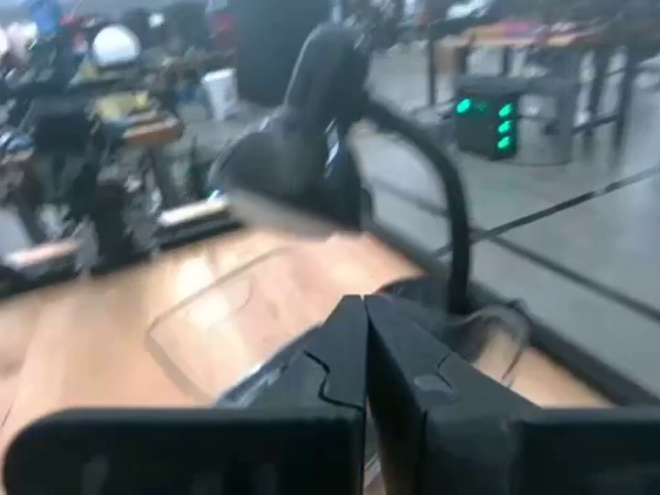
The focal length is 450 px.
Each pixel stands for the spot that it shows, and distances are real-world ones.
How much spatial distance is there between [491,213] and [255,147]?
8.617 feet

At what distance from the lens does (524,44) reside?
322.4cm

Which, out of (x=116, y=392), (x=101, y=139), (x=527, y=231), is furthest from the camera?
(x=527, y=231)

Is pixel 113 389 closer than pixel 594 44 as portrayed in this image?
Yes

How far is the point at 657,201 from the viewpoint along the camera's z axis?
2.609 m

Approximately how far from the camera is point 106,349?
0.507 meters

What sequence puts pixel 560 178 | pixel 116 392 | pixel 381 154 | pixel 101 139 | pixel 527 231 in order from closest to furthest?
1. pixel 116 392
2. pixel 101 139
3. pixel 527 231
4. pixel 560 178
5. pixel 381 154

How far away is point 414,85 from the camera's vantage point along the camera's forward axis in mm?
4612

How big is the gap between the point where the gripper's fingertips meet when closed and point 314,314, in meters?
0.414

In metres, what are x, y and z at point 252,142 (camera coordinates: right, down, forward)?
(-0.056, -0.076, 0.318)

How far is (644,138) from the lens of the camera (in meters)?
3.590

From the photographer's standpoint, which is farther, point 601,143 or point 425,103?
point 425,103

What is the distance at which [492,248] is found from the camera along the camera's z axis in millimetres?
2394

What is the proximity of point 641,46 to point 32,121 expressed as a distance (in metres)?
4.195

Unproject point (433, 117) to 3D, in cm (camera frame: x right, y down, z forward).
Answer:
(100.9, -126.6, 433.2)

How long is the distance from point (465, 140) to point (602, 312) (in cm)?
215.4

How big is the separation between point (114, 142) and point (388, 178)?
2936 mm

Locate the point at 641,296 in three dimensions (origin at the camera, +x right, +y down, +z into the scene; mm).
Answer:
(1314, 206, 1877)

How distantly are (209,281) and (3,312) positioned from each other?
0.958 feet

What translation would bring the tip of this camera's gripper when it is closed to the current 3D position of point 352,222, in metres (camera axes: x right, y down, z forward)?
(0.007, -0.036, 0.210)

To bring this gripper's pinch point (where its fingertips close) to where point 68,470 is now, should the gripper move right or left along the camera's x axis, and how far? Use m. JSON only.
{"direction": "left", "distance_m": 0.030}

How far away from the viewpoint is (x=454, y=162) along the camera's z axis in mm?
374

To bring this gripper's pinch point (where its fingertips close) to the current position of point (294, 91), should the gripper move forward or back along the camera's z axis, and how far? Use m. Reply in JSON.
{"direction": "forward", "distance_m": 0.225}

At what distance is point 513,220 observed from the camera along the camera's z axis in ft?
8.595

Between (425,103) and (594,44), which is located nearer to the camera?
(594,44)

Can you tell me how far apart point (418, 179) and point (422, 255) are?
2.780 meters

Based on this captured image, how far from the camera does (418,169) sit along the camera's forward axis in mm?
3442
